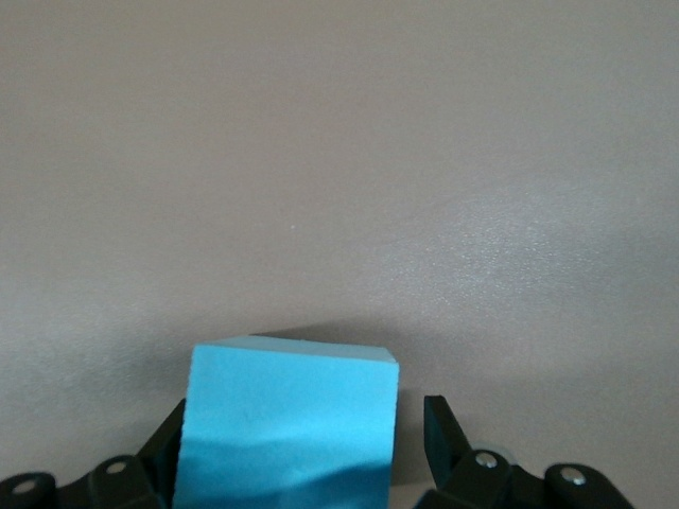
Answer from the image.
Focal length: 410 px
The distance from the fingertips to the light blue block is fifty-three millimetres.
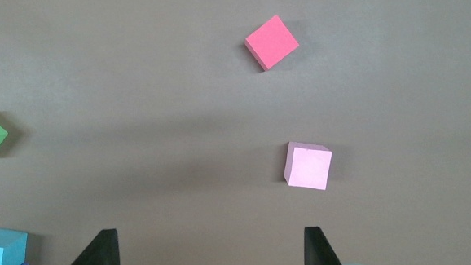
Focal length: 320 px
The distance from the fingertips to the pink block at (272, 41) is three hundred sixty-nine millimetres.
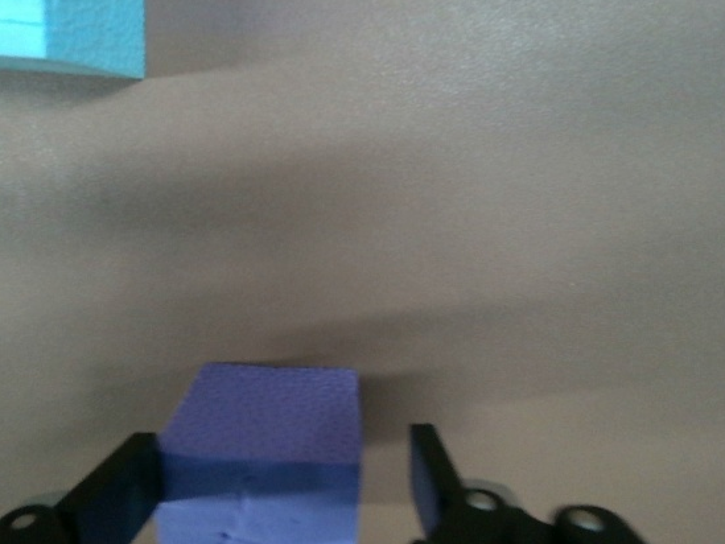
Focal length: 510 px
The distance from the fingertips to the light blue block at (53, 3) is one hundred thirty-six millimetres.
